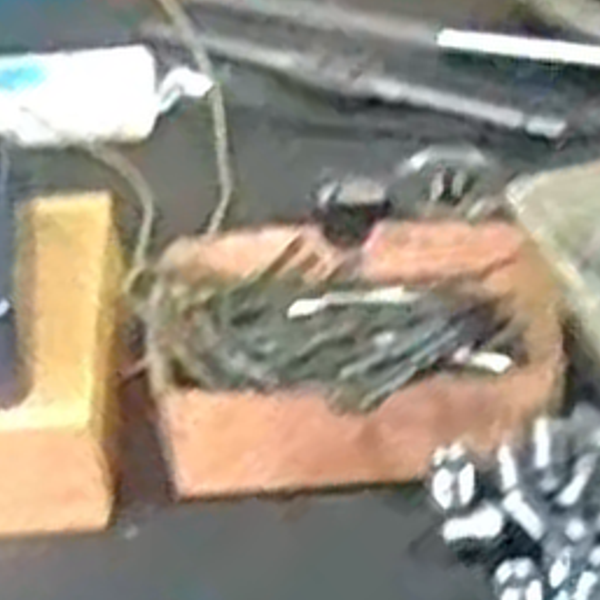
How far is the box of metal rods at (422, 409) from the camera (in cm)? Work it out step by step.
Opposite edges: (150, 372), (566, 349)
Physical size ~ 18.2 cm
Size in pixels = sqrt((566 - 150)**2 + (372 - 349)**2) = 417 px
Focal length ~ 1770 px
Distance = focal length * physical size / size in pixels = 1770 * 18.2 / 417 = 77.3 cm
